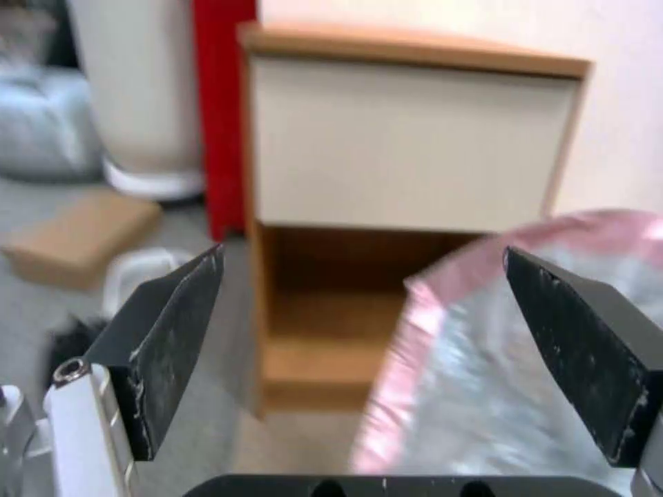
> How far does the surface at 41,241 lie from the point of view of this shot in cm? Write numbers in words.
seventy-nine centimetres
> What's the camera depth reading for the surface at 450,404 in cm? Write numbers in words.
twenty-five centimetres
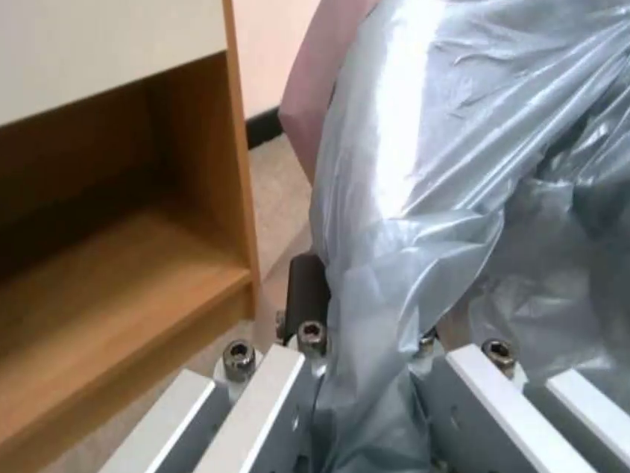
> How far does the surface at 150,425 lie from the point of view of this shot in cm? Write numbers in words.
eight centimetres
> What's the camera depth reading for the surface at 54,233 in cm? Write numbers in words.
fifty-two centimetres
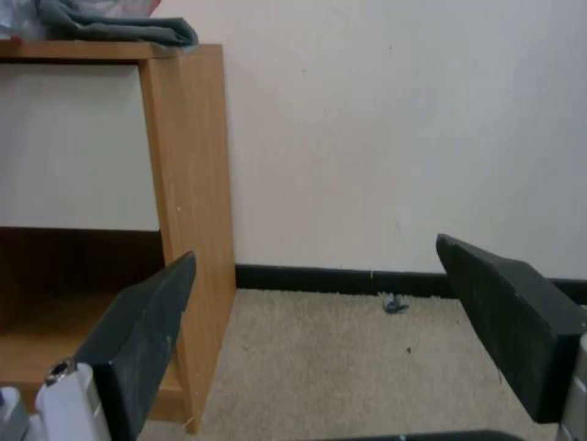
> How far does the surface at 115,173 lie from the point of view of this shot in cm? Write numbers in words.
thirty-six centimetres
> What's the camera depth reading for the surface at 55,162 in cm? Write numbers in words.
thirty-six centimetres
